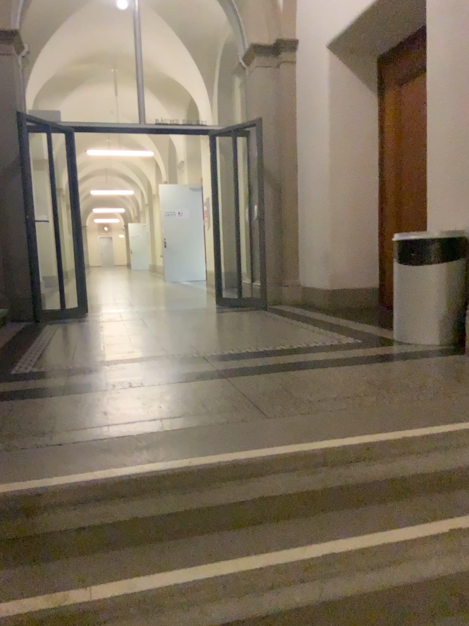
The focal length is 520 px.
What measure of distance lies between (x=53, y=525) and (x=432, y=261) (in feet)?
8.74

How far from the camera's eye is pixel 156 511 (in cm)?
157

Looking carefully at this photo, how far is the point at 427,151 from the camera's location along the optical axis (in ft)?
12.0

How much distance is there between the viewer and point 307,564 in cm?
139

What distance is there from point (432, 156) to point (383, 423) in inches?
96.7

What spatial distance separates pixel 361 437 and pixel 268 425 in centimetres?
34

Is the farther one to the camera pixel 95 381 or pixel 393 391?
pixel 95 381

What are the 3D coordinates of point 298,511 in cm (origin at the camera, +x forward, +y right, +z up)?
(159, 20, -63)

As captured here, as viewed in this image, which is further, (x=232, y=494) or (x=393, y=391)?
(x=393, y=391)

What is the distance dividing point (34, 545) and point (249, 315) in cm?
350

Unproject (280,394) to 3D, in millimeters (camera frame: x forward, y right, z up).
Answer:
(2287, 210, -388)

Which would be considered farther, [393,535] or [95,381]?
[95,381]

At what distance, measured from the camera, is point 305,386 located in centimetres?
239

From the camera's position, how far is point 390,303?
3521 mm

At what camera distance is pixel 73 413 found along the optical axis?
2.10m

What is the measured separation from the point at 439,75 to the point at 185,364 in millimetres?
2560

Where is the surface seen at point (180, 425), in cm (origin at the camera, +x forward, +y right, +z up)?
(190, -19, -44)

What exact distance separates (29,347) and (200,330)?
1268 millimetres

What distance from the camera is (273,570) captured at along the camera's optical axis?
4.38 feet

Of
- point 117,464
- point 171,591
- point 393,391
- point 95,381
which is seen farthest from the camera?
point 95,381

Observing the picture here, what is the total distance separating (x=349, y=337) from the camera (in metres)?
3.54

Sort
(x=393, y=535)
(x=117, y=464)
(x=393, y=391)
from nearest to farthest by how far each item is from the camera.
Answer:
1. (x=393, y=535)
2. (x=117, y=464)
3. (x=393, y=391)

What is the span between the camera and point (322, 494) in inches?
66.0
